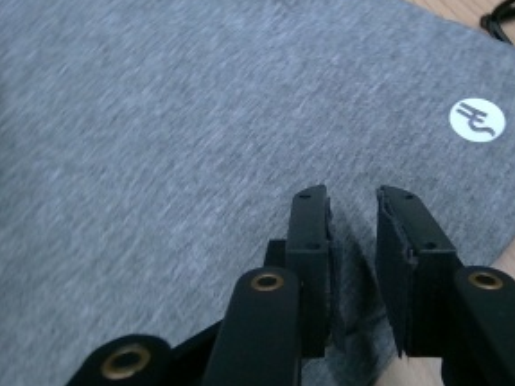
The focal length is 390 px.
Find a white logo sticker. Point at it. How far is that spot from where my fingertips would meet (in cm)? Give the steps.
Where the fingertips would meet: pixel (349, 214), depth: about 11.2 cm
White logo sticker: pixel (478, 119), depth: about 13.5 cm
Forward = object depth - fingertip depth = 13.5 - 11.2 = 2.3 cm
Right of the fingertips: about 4.7 cm
Down from the fingertips: about -3.2 cm
Total distance = sqrt(forward^2 + right^2 + down^2) = sqrt(2.3^2 + 4.7^2 + (-3.2)^2) = 6.1 cm
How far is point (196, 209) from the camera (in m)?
0.11
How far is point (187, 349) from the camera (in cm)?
6.0
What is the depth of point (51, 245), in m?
0.10
